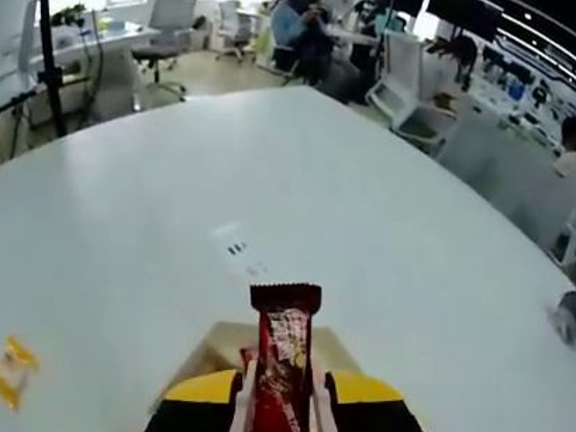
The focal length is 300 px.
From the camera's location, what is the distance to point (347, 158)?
618 mm

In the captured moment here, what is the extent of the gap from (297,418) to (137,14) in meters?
4.82

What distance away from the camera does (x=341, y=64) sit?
2.06 meters

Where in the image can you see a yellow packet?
(13, 369)

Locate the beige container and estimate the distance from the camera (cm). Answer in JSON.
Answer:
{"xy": [221, 342], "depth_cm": 26.8}

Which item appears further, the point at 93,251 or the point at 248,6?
the point at 248,6

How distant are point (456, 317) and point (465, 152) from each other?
0.55 meters

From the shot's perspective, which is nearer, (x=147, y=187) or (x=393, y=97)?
(x=147, y=187)

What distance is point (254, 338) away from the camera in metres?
0.28

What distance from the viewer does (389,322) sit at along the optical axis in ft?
1.11

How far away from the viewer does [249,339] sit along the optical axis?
275 millimetres

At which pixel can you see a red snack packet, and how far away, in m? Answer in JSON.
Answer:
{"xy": [285, 358], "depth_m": 0.123}

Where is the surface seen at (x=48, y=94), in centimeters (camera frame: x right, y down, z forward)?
(-71.4, -37.9, 62.3)

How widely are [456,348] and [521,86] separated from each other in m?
6.11

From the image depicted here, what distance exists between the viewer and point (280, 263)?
380 mm

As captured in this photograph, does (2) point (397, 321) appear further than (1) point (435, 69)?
No

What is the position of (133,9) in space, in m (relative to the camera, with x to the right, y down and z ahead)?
(-2.192, -3.024, 3.077)

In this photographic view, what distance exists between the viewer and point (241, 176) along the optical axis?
502mm

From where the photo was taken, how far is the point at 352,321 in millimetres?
333

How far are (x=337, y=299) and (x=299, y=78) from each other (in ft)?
7.00
